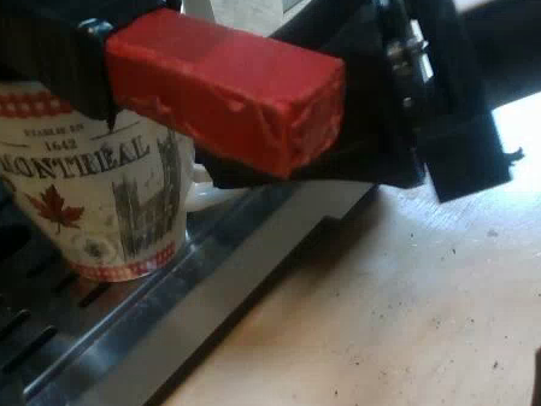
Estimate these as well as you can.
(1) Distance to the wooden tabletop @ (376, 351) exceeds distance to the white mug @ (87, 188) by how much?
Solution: Around 7.4cm, I think.
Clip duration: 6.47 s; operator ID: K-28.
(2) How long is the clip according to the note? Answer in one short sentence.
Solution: The clip lasts 6.47 s.
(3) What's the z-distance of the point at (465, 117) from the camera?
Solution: 20.0cm.
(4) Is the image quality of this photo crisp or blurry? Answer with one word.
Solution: Blurry
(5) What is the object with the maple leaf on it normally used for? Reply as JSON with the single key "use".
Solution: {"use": "drinking hot beverages"}
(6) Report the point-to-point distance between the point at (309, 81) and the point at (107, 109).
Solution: Around 4.6cm.
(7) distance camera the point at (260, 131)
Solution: The depth is 13.4cm.
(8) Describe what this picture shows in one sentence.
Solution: A white Montreal souvenir mug stands on a slotted metal tray beside a light tabletop, with black gripper parts and a red block in front of it.
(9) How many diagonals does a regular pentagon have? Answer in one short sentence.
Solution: A regular pentagon has five diagonals.
